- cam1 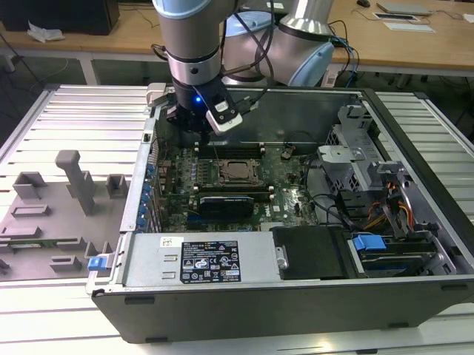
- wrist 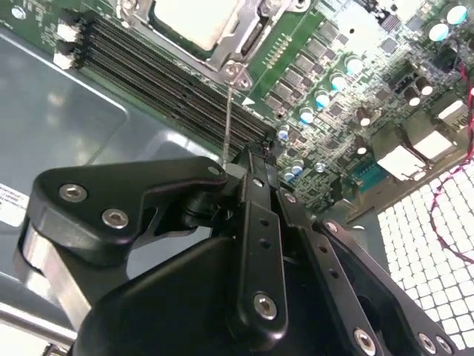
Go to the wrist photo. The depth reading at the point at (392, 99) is 18.0 cm.
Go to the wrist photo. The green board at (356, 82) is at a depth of 17.8 cm.
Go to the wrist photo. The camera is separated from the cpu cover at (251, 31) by 16.5 cm.
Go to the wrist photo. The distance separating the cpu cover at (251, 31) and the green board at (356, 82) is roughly 7.0 cm.
